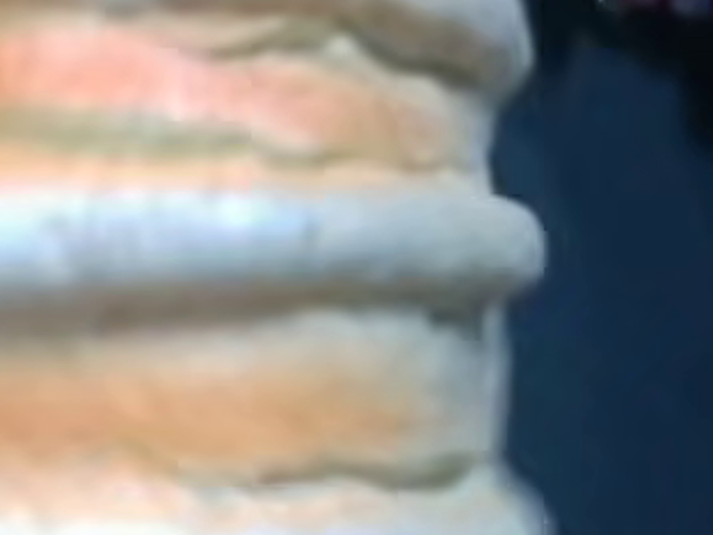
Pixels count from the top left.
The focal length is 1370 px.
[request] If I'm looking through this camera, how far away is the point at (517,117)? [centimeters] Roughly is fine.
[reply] 44 cm, roughly.
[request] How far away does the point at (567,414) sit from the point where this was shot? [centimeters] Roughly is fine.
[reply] 42 cm.
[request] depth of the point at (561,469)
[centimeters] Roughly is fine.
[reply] I'd estimate 42 cm.
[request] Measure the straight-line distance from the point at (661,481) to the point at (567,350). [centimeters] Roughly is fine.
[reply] Approximately 5 cm.
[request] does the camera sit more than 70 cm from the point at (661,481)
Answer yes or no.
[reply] No.
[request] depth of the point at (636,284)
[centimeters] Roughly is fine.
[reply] Looks like 44 cm.
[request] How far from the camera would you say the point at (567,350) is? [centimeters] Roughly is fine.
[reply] I'd say 43 cm.
